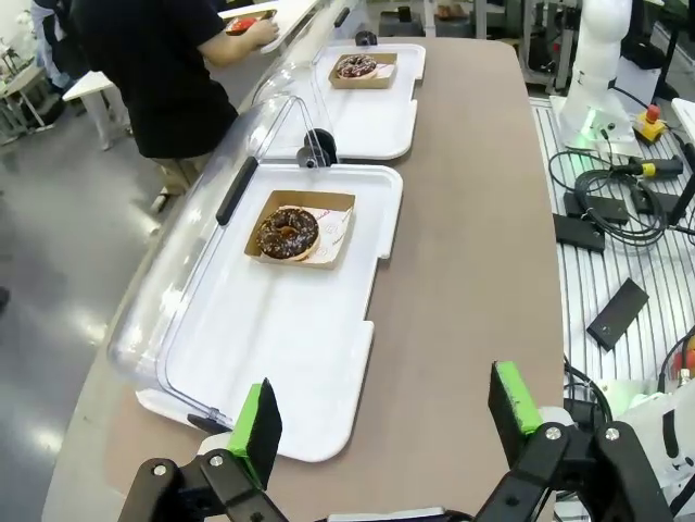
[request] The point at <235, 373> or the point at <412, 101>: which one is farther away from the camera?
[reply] The point at <412, 101>.
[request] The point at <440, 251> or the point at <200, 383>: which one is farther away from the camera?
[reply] The point at <440, 251>.
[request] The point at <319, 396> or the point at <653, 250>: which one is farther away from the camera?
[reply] The point at <653, 250>.
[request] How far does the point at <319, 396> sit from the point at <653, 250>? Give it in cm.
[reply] Around 83.5 centimeters, point to point.
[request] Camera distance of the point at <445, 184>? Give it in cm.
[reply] 66.8 centimeters.
